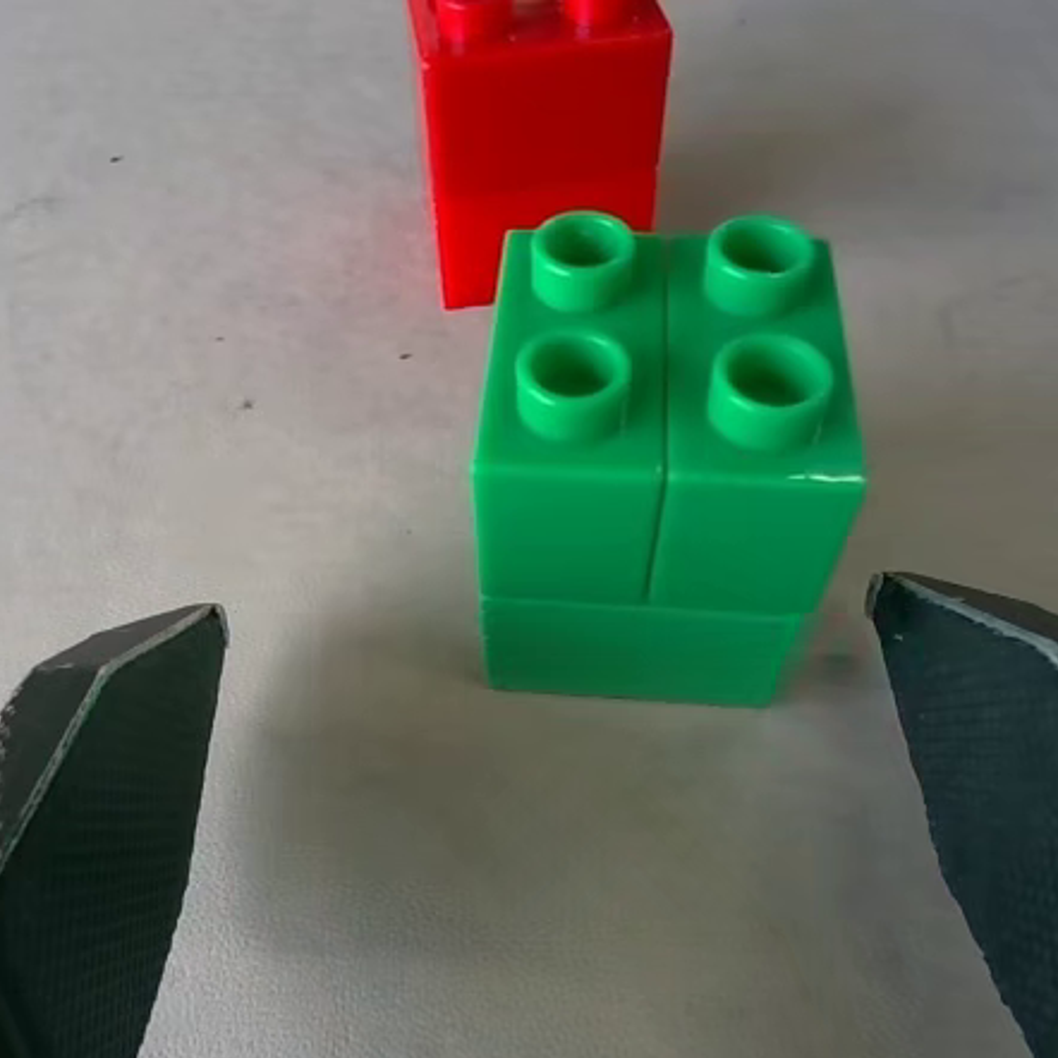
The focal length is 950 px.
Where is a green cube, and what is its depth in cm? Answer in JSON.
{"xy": [573, 412], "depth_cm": 7.6}
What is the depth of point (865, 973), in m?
0.081
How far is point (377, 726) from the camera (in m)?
0.099
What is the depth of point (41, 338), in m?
0.139
